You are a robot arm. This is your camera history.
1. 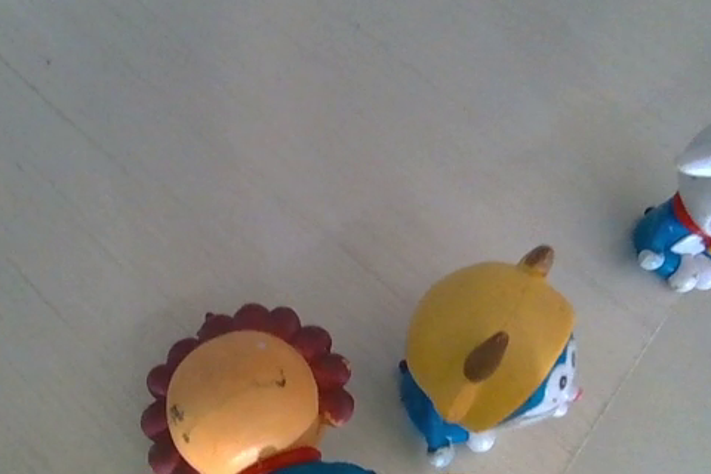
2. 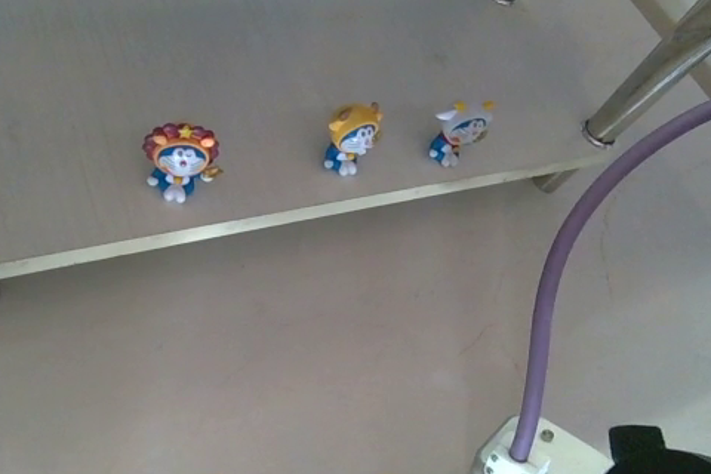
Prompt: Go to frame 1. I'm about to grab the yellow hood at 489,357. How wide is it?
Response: About 28 millimeters.

